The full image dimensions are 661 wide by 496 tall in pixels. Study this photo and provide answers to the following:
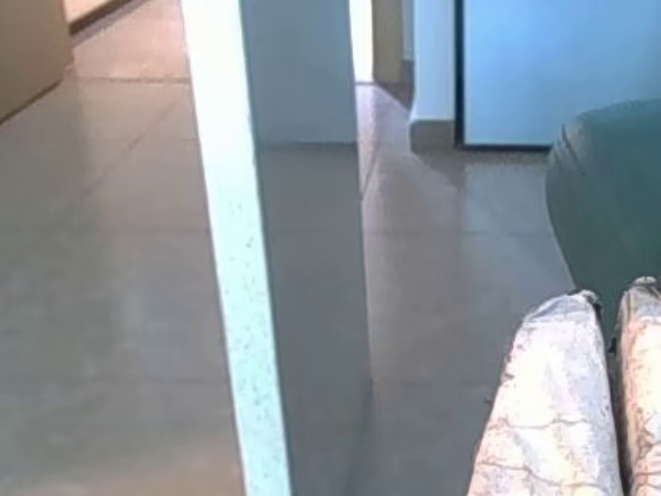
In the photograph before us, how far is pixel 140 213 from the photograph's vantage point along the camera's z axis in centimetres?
235.1

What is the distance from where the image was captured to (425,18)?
2621mm

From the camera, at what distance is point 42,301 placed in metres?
1.952

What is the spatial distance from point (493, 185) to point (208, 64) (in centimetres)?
169.3

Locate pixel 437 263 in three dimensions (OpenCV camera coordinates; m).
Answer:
(0.211, 0.030, 2.019)

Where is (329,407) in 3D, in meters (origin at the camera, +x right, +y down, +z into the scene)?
(0.001, 0.183, 1.196)

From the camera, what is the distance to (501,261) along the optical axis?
2018mm

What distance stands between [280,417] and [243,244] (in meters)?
0.167

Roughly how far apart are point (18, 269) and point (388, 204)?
0.762 meters

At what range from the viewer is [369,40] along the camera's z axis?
3339 millimetres

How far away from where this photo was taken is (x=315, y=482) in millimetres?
1091

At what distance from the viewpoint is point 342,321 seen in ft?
4.225

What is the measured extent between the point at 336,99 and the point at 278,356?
17.83 inches

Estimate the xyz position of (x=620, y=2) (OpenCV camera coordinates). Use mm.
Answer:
(670, -565, 2396)

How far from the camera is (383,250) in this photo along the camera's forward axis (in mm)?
2098

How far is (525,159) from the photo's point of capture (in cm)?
255.7
